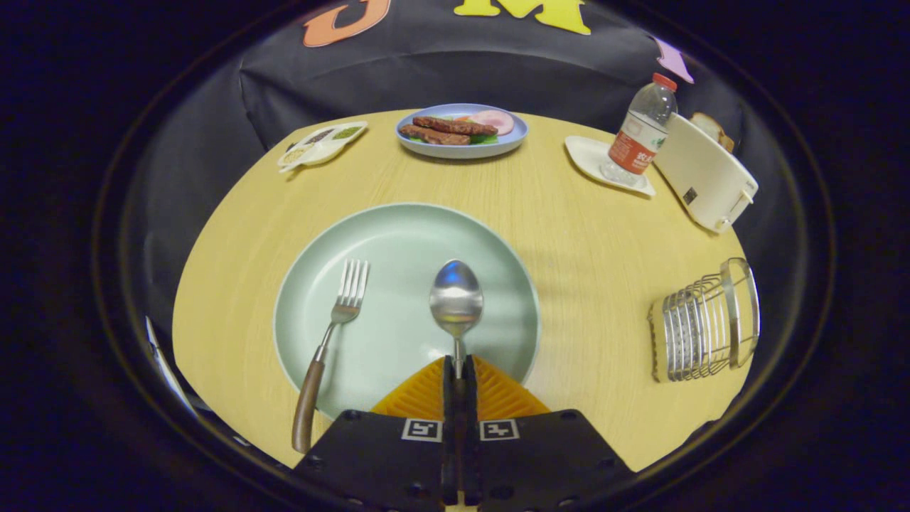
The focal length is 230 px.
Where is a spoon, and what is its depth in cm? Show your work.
Location: (456, 296)
Edges: (438, 325), (481, 309)
Apparent size = √((481 − 438)² + (325 − 309)²) = 46 px
Actual size ≈ 3.4 cm
Depth = focal length × actual size ÷ apparent size = 230 × 3.4 ÷ 46 = 17.0 cm
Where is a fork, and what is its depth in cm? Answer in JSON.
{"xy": [345, 310], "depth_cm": 16.7}
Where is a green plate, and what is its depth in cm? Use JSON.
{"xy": [409, 235], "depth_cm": 20.6}
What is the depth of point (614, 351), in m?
0.15
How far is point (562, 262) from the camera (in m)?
0.20
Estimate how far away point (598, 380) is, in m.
0.14
